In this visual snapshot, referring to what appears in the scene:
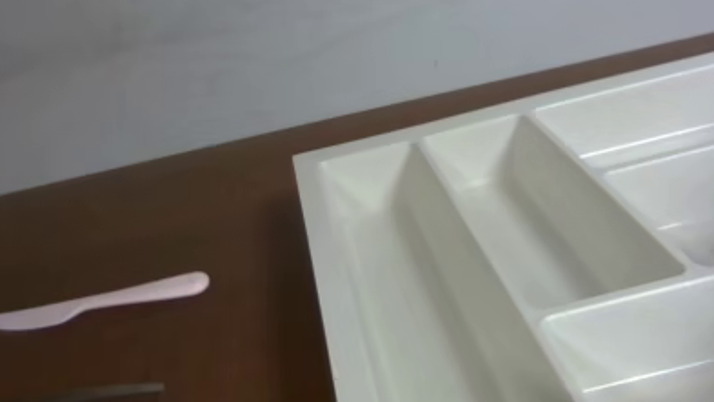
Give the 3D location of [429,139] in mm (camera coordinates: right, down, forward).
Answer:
(52, -44, 436)

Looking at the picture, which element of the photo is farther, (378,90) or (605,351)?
(378,90)

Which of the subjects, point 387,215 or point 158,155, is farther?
point 158,155

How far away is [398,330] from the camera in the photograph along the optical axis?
0.344 m

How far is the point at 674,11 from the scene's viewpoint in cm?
60.9

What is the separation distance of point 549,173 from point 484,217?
0.174ft

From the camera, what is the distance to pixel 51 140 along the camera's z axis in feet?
1.930

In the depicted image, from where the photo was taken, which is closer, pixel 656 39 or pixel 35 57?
pixel 35 57

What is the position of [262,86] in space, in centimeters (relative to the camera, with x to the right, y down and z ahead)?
(-9.4, -11.3, 59.1)

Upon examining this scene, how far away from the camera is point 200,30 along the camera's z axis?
560 millimetres

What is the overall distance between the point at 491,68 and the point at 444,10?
0.255ft

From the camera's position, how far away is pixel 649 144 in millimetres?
459

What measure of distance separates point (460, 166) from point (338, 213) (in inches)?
3.89

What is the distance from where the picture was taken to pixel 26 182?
0.605 meters

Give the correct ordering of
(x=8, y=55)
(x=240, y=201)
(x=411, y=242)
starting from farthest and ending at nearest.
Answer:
(x=8, y=55), (x=240, y=201), (x=411, y=242)

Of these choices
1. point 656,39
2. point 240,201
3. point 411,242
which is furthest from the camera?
point 656,39

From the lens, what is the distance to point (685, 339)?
280 mm

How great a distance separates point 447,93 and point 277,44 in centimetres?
17.7

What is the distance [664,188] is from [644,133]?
0.347ft

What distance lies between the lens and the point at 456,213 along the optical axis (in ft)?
1.165

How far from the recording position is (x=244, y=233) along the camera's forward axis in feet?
1.504

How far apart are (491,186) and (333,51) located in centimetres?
22.7

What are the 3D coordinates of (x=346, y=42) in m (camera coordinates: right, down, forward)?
(-0.011, -0.152, 0.582)
